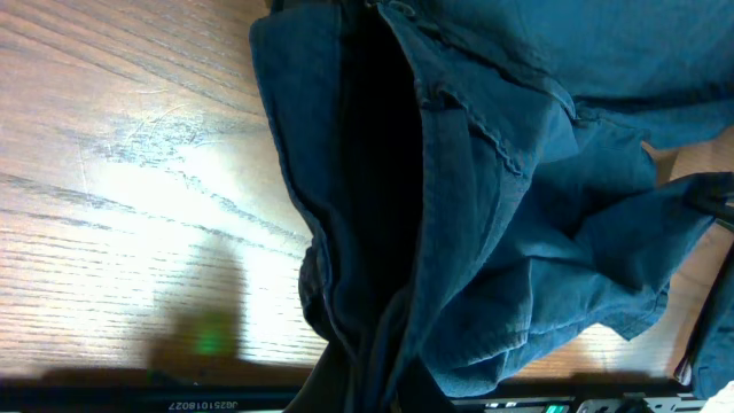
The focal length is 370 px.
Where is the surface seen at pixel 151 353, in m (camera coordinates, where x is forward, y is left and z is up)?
(0.256, 0.151, -0.102)

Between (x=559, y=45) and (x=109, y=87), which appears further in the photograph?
(x=559, y=45)

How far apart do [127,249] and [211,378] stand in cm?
11.8

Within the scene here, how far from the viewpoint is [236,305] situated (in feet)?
0.87

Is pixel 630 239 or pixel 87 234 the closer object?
pixel 87 234

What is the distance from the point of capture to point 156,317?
248 mm

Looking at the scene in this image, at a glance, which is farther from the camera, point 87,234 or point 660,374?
point 660,374

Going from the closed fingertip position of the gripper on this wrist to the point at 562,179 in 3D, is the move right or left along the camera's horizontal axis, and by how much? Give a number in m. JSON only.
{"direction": "right", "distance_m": 0.151}

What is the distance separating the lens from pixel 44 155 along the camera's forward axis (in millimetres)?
197

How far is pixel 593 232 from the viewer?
29.7 cm

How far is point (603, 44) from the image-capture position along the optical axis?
0.867 ft

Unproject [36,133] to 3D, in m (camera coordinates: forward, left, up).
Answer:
(0.192, 0.174, 0.038)

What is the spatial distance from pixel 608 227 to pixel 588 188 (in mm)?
34

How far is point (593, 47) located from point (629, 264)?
16.6cm

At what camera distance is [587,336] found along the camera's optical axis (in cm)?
42.2

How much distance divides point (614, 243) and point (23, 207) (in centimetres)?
39.5

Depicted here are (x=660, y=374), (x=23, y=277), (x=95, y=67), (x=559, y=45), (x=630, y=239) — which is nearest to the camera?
(x=95, y=67)

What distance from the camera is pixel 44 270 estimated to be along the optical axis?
216mm

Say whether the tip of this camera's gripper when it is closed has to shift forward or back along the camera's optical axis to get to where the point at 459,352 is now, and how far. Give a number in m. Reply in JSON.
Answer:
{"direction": "forward", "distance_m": 0.115}

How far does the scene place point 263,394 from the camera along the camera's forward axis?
0.947 ft

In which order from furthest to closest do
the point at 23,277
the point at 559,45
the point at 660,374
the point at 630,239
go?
the point at 660,374
the point at 630,239
the point at 559,45
the point at 23,277

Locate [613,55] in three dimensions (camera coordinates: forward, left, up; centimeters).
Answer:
(27.1, -17.9, 11.1)

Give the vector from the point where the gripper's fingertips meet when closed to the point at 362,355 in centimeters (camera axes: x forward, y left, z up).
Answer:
(-2.1, 0.0, 0.4)

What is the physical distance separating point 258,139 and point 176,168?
5.1 cm

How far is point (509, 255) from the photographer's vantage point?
238 millimetres

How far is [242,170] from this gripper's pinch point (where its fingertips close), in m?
0.17

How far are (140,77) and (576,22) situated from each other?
277mm
